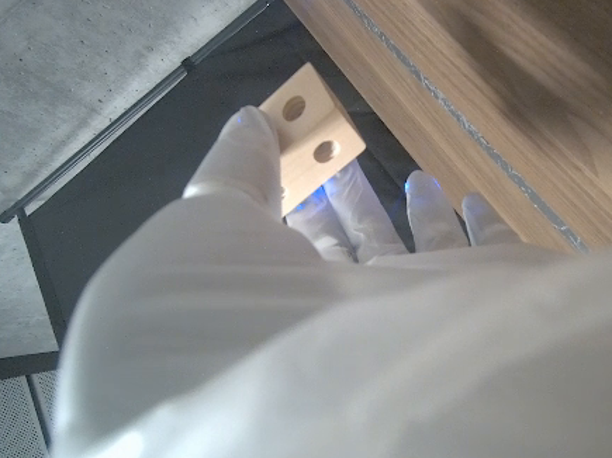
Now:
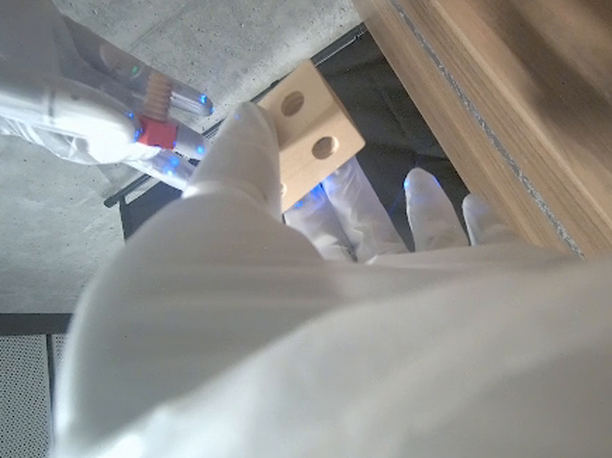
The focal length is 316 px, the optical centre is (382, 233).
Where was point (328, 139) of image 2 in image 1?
moved
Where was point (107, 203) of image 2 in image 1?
[2, 218]
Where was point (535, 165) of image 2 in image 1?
[428, 54]
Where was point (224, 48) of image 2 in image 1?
[119, 23]
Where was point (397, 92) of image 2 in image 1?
[316, 53]
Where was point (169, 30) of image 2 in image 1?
[44, 1]
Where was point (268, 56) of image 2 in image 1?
[173, 32]
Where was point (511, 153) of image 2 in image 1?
[410, 57]
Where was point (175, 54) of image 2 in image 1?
[57, 31]
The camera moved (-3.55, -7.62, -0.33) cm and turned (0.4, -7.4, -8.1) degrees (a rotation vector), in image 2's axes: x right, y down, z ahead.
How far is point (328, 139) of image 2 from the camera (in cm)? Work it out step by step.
Match in image 1: it moved, so can't triangulate
Depth by eye ≈ 13.2 cm
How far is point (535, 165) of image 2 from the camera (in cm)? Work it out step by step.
Match in image 1: (428, 54)
Lens distortion: small, but non-square pixels can throw off triangulation
Depth by eye ≈ 26.4 cm
